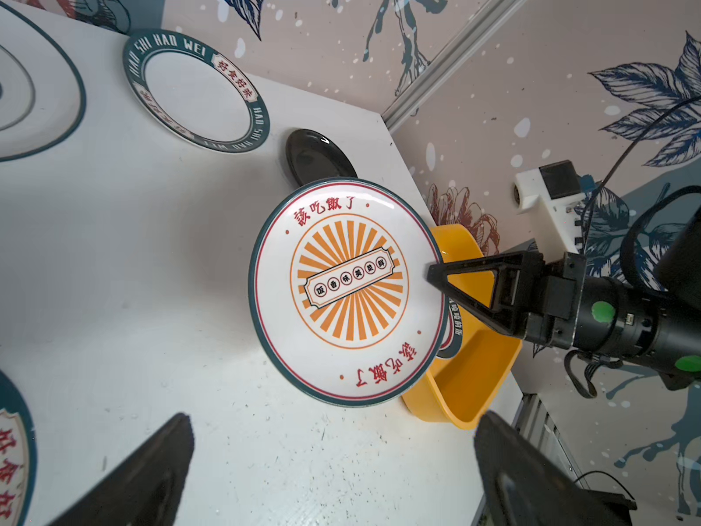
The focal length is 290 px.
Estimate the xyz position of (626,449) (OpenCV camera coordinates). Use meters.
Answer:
(0.548, 0.347, 0.633)

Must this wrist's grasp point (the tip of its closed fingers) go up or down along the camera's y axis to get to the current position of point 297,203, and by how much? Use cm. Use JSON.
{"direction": "up", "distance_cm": 9.6}

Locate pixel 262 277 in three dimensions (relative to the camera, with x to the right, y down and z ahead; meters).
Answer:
(-0.069, 0.010, 0.225)

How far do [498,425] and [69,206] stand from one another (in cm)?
33.3

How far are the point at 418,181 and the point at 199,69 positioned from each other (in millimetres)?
569

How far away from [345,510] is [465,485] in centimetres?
22.4

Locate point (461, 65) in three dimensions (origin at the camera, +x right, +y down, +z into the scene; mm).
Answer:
(253, -425, 690)

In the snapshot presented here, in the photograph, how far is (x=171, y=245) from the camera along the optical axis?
0.930 ft

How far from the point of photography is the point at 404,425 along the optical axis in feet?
1.311

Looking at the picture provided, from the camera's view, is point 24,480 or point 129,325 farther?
point 129,325

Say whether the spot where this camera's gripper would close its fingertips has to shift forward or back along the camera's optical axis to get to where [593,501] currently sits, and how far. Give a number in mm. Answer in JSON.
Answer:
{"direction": "back", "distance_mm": 31}

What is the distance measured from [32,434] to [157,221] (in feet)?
0.582

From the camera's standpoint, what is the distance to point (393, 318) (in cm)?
27.4

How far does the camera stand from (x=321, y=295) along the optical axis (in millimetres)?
252

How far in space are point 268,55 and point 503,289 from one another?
19.51 inches

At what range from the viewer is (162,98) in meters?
0.342

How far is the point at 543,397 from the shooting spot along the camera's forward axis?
2.335 feet

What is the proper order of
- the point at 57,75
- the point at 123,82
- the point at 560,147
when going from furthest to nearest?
1. the point at 560,147
2. the point at 123,82
3. the point at 57,75

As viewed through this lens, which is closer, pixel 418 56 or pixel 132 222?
pixel 132 222

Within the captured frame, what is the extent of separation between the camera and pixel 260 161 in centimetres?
41.3

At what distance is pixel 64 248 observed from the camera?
22.5 cm

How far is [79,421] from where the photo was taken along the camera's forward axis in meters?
0.196

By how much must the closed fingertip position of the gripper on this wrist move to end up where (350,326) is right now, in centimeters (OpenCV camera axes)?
(0.6, 0.2, 16.3)

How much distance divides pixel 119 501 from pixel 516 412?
28.95 inches

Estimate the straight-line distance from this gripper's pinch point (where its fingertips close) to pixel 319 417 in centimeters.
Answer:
25.1

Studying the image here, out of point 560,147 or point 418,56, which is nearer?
point 560,147

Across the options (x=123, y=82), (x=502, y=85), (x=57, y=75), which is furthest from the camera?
(x=502, y=85)
